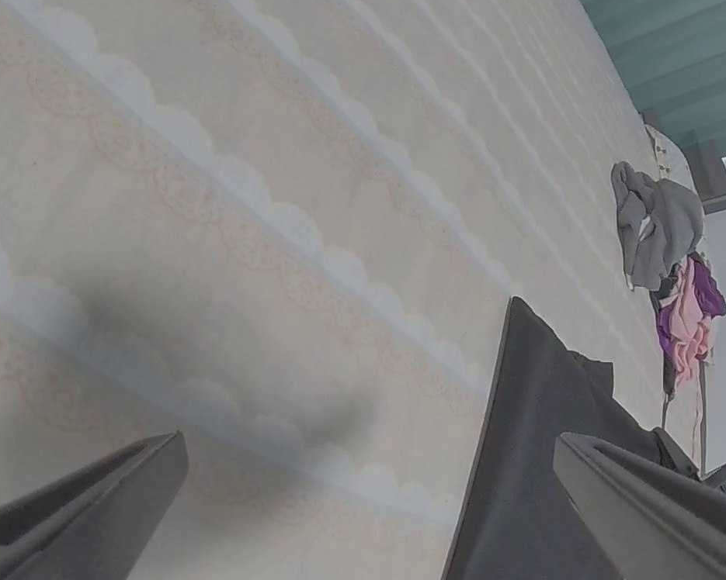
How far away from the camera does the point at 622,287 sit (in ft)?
1.630

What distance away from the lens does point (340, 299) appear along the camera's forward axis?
173 mm

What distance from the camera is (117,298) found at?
11.4 centimetres

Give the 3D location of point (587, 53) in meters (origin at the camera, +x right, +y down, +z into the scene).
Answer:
(0.486, -0.503, 0.708)

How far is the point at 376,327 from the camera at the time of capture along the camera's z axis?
185 millimetres

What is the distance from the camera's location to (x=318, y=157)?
175 mm

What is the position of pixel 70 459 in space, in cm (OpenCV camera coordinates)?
(-8.4, 5.1, 9.8)

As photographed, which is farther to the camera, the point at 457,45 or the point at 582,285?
the point at 582,285

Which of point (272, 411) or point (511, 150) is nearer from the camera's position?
point (272, 411)

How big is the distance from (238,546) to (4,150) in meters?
0.150

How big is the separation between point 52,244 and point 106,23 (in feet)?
0.282

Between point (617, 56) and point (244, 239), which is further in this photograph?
point (617, 56)

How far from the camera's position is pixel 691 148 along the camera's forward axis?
143.7 cm

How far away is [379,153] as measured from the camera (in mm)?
202

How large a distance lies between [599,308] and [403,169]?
0.318 m

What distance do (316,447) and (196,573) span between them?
0.063m

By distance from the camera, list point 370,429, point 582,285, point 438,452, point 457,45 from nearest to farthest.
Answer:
point 370,429
point 438,452
point 457,45
point 582,285

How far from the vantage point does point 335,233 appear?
0.176 metres

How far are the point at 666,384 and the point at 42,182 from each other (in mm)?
882

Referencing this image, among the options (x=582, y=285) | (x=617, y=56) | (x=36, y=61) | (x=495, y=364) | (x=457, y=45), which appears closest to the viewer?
(x=36, y=61)

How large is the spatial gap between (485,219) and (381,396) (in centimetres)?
14.9

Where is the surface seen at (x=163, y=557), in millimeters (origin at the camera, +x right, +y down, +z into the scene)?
(-64, 87, 110)

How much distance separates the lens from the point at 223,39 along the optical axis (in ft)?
0.488
